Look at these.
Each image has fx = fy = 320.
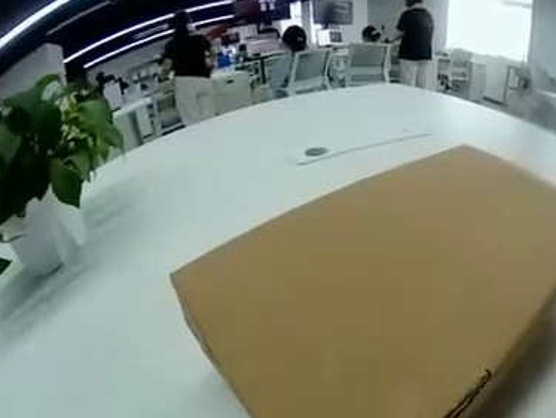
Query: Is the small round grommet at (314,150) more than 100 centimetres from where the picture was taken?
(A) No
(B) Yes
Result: A
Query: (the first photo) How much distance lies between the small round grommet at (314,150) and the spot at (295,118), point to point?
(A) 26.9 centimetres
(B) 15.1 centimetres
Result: A
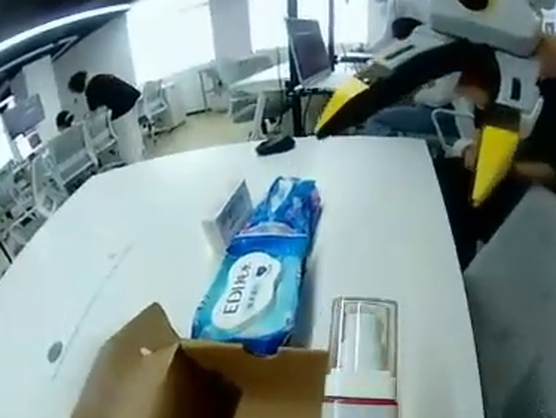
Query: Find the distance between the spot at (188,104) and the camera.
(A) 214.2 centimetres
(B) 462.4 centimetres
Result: B
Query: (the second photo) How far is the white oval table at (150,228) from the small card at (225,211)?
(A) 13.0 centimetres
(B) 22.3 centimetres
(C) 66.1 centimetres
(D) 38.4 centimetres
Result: B
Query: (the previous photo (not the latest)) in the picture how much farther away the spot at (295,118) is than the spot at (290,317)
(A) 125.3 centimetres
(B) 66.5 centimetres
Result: B
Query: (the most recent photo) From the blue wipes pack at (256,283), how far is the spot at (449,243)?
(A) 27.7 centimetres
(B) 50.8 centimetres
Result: A
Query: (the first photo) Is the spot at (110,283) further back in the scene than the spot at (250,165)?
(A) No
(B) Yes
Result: A
